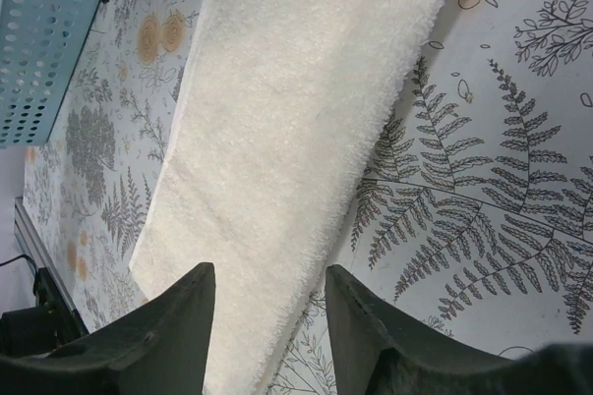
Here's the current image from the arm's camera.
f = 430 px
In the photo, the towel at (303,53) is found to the right of the gripper.
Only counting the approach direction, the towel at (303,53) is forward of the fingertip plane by 10.7 centimeters.
